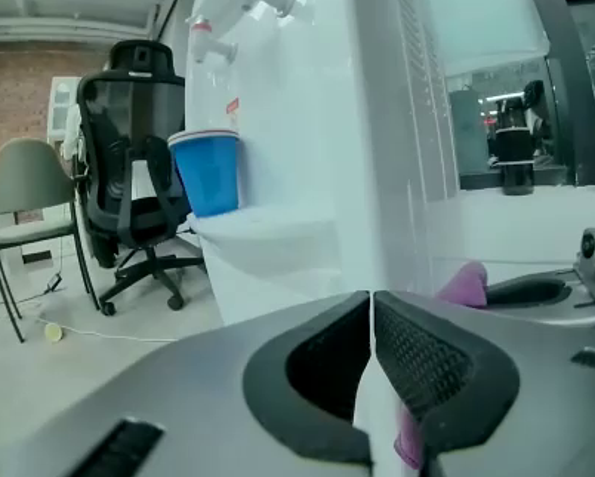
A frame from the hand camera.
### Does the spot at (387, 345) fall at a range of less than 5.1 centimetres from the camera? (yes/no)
No

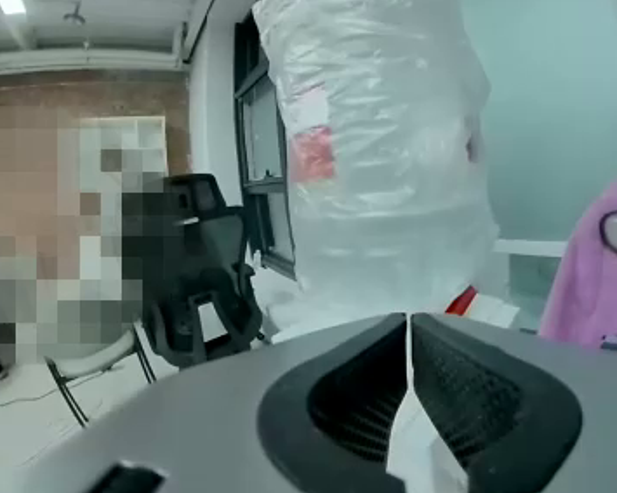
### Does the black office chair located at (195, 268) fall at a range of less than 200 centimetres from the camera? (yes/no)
Yes

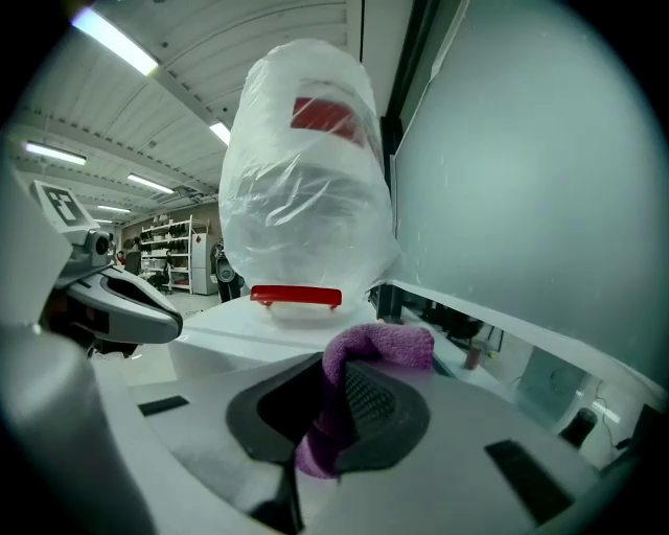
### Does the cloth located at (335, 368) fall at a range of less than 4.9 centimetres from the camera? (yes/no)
No

